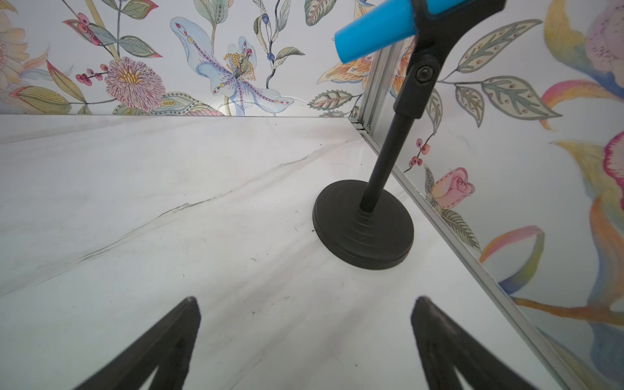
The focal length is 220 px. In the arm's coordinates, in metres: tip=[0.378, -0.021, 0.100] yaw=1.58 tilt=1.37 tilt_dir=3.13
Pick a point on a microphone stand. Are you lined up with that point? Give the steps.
Microphone stand: pixel (364, 222)
Where the gripper would land if it went straight down: (291, 374)
Gap right in the image ≈ 0.072 m
Gap up in the image ≈ 0.121 m
Image right, in the arm's axes = (cos(yaw), sin(yaw)) = (cos(1.58), sin(1.58)) = (-0.009, 1.000)
Image up, in the arm's axes = (-sin(yaw), cos(yaw)) = (-1.000, -0.009)
Move = gap right × image right + gap up × image up = 0.072 × (-0.009, 1.000) + 0.121 × (-1.000, -0.009) = (-0.122, 0.071) m
New position = tip + move = (0.378, -0.021) + (-0.122, 0.071) = (0.256, 0.050) m
Length of the move = √((-0.122)² + 0.071²) = 0.141 m
Lined up (within 0.02 m)? 0.141 ≥ 0.02, so no
